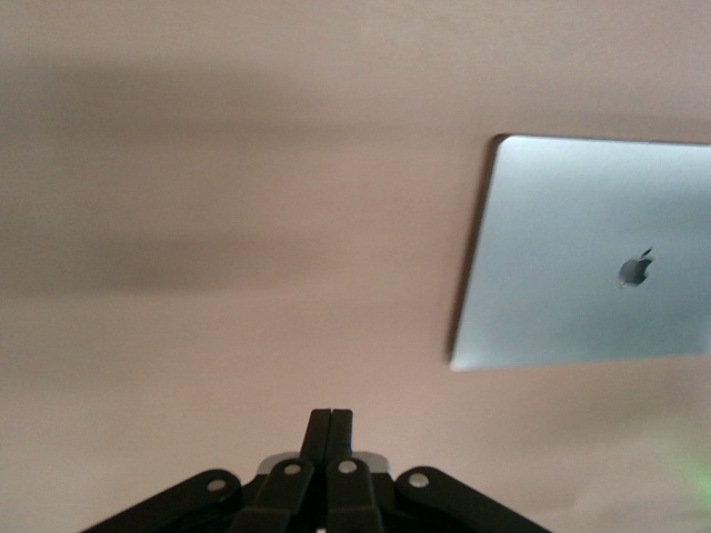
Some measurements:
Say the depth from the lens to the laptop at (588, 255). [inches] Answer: 14.3
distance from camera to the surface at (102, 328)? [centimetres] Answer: 32.1
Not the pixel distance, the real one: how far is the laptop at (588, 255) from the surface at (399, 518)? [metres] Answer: 0.324
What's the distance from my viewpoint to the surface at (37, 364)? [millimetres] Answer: 325
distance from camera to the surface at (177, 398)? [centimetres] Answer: 36.5
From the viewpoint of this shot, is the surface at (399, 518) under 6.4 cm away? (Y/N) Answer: N
